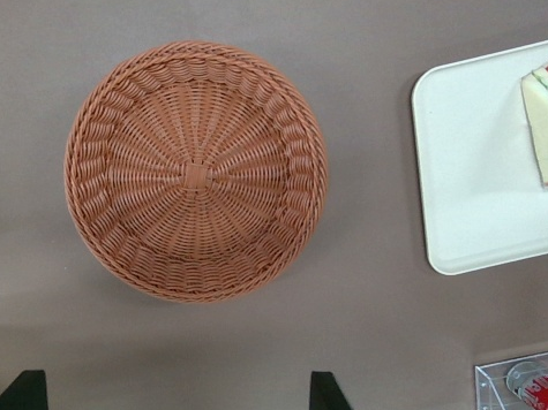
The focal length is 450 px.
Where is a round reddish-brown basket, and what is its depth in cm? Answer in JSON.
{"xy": [195, 168], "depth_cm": 53.4}
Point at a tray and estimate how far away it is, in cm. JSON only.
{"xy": [490, 214], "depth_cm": 57.3}
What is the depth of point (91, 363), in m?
0.619
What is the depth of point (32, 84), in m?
0.516
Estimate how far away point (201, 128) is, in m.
0.521
